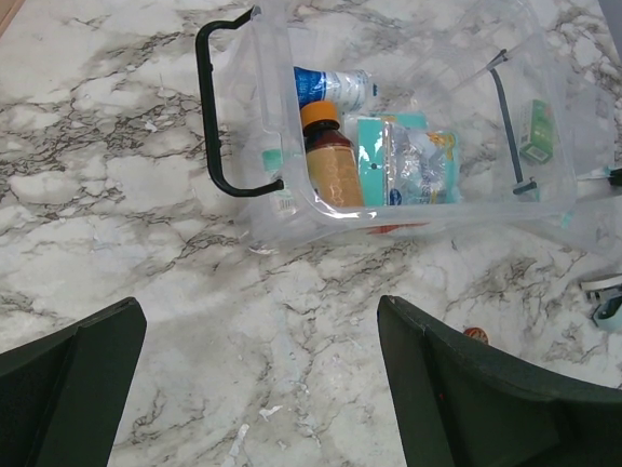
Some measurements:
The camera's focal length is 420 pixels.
gripper too close to the blue label located at (x=311, y=82). which way should it move sideways, left or right? left
Determine whether the black handle located at (x=205, y=68) lies to the right or left of the gripper in image coordinates. left
Moving 35cm along the pointing direction, do the gripper's fingertips undershoot the black handle located at (x=205, y=68)? Yes or no? no
